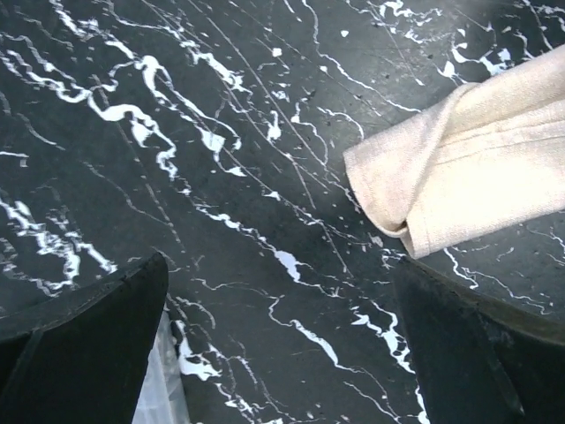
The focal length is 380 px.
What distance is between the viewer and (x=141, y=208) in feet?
1.03

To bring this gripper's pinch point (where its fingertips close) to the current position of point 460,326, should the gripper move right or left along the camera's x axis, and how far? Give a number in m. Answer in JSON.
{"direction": "right", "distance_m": 0.045}

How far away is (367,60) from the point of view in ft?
0.86

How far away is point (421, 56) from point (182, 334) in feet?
0.93

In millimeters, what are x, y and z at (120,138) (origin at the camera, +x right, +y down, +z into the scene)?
(-132, -60, 311)

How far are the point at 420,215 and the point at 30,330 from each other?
0.700ft

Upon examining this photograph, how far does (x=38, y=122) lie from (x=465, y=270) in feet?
1.19

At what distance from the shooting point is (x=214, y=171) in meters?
0.30

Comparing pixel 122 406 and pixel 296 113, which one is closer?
pixel 122 406

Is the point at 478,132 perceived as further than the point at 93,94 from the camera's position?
No

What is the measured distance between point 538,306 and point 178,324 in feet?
0.90

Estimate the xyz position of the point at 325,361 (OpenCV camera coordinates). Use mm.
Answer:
(34, 118, 299)

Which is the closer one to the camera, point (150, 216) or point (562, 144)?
point (562, 144)

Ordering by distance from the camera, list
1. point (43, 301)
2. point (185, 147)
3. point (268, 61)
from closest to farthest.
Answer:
1. point (268, 61)
2. point (185, 147)
3. point (43, 301)

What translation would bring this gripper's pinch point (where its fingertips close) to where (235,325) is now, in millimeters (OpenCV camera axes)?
(-37, 74, 163)

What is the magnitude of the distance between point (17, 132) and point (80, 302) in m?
0.31

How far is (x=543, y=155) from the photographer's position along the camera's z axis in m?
0.22

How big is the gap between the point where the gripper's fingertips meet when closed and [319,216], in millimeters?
138

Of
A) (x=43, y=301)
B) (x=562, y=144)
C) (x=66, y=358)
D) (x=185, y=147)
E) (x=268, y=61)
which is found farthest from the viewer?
(x=43, y=301)

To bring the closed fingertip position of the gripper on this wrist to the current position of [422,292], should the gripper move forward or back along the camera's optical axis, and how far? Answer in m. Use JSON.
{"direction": "back", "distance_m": 0.031}

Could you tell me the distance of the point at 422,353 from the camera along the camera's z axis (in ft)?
0.39

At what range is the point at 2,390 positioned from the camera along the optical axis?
62 millimetres

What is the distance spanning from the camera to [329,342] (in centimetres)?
29.6

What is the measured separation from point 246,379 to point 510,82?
0.29 m

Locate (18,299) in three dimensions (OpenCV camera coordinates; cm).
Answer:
(-24.9, 8.2, 35.7)

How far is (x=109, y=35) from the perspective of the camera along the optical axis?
0.30 m

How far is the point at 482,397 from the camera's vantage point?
8.2 centimetres
